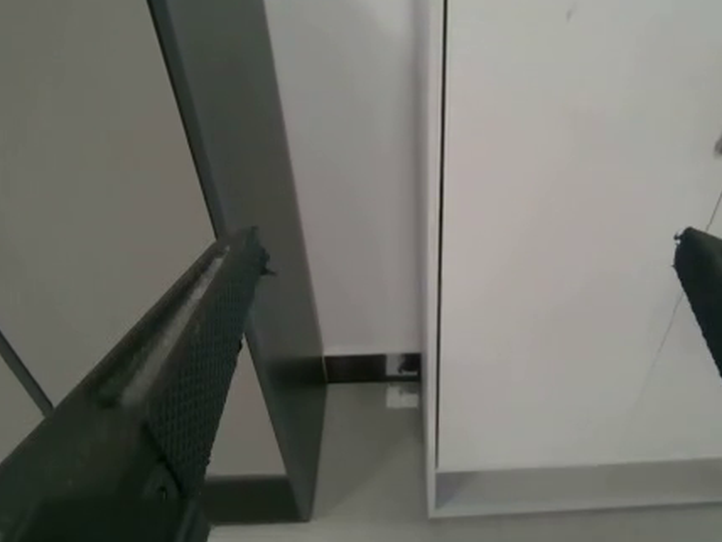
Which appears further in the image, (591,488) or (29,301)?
(591,488)

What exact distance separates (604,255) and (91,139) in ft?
1.220

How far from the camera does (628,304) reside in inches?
17.33

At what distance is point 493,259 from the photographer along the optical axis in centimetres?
42.2

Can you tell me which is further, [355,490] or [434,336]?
[355,490]

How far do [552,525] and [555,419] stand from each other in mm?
206

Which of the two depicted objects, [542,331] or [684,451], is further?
[684,451]

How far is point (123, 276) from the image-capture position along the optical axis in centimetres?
45.3

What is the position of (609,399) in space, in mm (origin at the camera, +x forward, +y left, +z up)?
(525, -249, -129)

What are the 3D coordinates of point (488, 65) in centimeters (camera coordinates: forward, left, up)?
(32.7, -7.8, 12.5)

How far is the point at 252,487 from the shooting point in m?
0.654

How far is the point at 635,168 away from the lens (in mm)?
360

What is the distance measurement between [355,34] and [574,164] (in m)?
0.290

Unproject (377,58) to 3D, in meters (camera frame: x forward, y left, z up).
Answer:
(0.564, -0.018, 0.218)

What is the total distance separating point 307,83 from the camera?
1.920ft

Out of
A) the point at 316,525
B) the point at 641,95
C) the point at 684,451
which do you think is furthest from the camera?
the point at 316,525

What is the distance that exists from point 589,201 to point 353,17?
30.7cm

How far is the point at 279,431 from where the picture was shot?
22.60 inches

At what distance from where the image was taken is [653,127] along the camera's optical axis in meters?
0.340

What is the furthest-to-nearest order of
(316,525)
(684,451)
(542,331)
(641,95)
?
1. (316,525)
2. (684,451)
3. (542,331)
4. (641,95)

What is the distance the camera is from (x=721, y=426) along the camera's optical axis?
1.770 ft

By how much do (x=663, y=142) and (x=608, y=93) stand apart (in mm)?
56

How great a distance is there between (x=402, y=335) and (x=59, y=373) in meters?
0.427
